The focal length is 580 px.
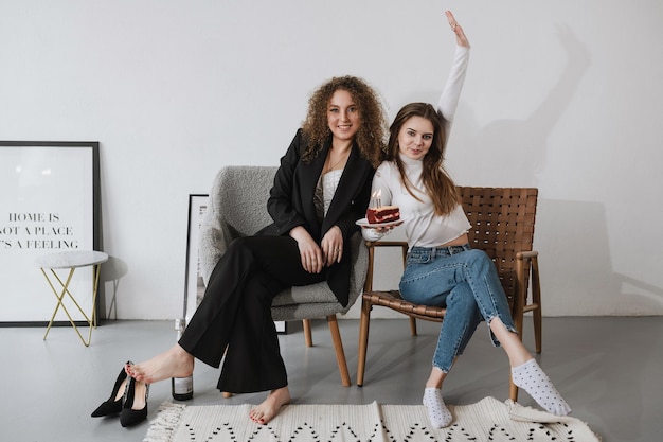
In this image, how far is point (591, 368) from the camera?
2.62m

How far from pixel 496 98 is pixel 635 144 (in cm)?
89

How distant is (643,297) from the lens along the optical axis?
3.46 m

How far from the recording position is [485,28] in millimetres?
3184

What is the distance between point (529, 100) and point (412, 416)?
1987 mm

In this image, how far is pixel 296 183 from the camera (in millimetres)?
2514

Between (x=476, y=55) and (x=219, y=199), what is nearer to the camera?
(x=219, y=199)

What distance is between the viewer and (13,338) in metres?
2.96

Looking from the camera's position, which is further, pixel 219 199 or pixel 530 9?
pixel 530 9

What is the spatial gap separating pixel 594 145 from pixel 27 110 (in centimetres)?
319

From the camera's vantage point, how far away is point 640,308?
346 centimetres

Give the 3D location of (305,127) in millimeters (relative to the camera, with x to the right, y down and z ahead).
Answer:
(-117, -419, 2584)

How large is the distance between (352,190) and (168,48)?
141 cm

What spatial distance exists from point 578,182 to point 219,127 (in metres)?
2.09

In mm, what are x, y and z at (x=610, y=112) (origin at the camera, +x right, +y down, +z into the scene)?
(1612, -624, 3322)

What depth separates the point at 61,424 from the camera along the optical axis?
6.76ft

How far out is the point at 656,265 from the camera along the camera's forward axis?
3467mm

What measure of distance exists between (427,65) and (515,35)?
520mm

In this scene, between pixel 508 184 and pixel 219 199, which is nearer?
pixel 219 199

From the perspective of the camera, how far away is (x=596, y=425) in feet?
6.82

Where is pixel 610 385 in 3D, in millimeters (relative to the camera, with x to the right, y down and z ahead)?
(1180, 694, 2432)
